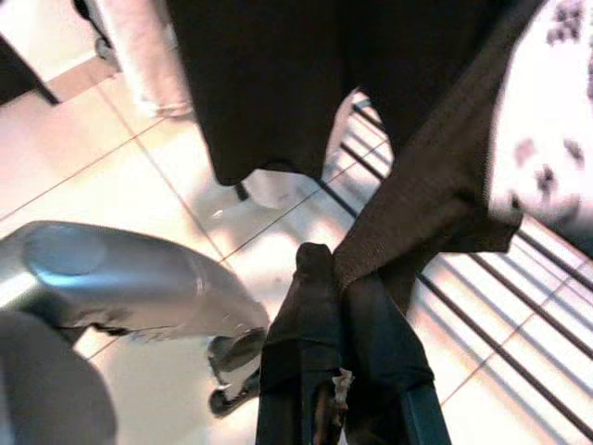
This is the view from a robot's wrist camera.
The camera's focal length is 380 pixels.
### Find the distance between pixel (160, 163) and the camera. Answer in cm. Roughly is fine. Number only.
105

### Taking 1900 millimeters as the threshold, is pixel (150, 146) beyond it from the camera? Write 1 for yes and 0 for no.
0

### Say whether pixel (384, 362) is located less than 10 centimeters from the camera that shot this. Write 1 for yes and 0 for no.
1

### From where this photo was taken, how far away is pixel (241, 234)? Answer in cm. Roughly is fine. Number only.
90

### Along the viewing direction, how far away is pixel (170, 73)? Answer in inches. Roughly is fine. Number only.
17

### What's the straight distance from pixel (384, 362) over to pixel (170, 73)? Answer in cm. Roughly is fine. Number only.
45

